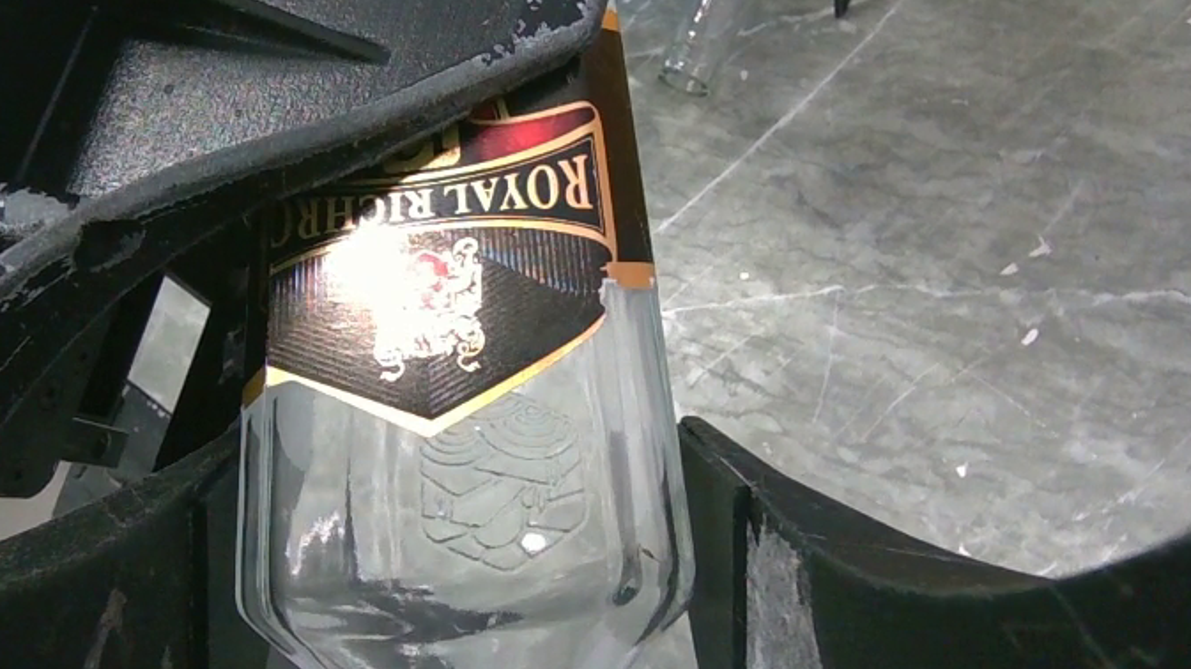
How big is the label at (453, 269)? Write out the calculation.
Actual size ≈ 6.5 cm
Endpoints: (262, 372), (638, 170)
Size in the image = √((638 − 262)² + (372 − 170)²) = 427 px
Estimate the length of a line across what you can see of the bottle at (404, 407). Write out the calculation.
Actual size ≈ 6.3 cm
Endpoints: (243, 428), (667, 375)
Size in the image = √((667 − 243)² + (428 − 375)²) = 427 px
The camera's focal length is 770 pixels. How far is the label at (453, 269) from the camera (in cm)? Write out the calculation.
Depth = focal length × actual size ÷ size in the image = 770 × 6.5 ÷ 427 = 11.7 cm
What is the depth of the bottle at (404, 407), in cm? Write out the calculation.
Depth = focal length × actual size ÷ size in the image = 770 × 6.3 ÷ 427 = 11.4 cm
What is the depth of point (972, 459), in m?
0.35
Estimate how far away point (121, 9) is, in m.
0.11
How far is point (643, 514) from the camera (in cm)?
10.7
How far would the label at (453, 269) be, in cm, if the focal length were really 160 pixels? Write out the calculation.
Depth = focal length × actual size ÷ size in the image = 160 × 6.5 ÷ 427 = 2.4 cm
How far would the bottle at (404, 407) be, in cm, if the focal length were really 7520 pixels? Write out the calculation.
Depth = focal length × actual size ÷ size in the image = 7520 × 6.3 ÷ 427 = 111.0 cm
